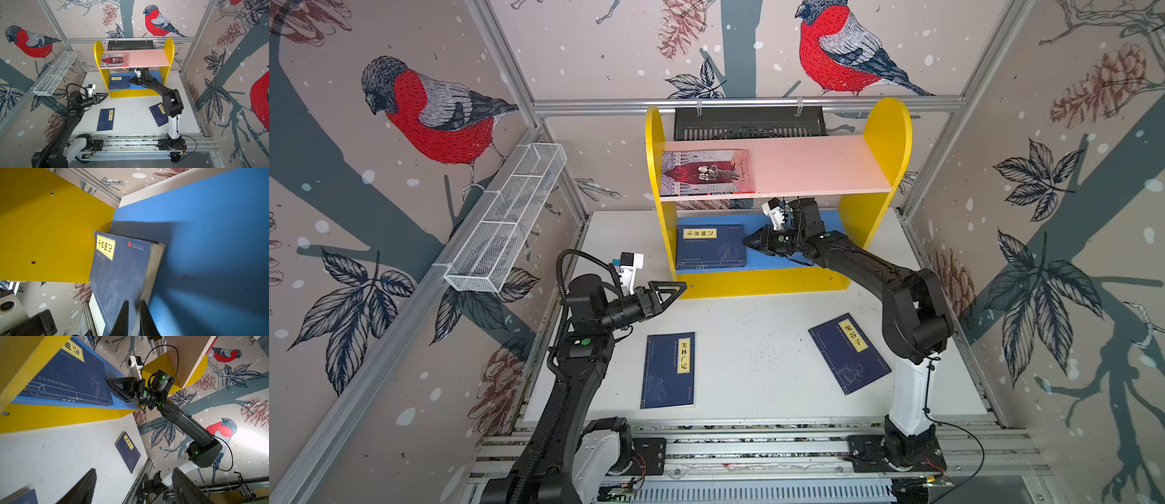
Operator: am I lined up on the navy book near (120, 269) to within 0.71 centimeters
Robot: No.
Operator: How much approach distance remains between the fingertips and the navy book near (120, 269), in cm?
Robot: Around 4.4 centimeters to go.
